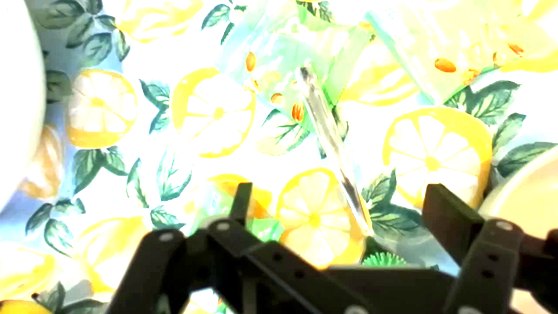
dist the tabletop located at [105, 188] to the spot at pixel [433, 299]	10.7 inches
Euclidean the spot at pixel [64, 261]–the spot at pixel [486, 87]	14.7 inches
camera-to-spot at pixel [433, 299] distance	3.3 inches
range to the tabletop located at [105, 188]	10.8 inches
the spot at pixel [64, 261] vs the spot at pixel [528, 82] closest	the spot at pixel [528, 82]
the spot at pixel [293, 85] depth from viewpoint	9.8 inches
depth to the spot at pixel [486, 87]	9.0 inches
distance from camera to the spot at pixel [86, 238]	10.2 inches
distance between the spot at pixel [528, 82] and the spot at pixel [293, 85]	6.5 inches
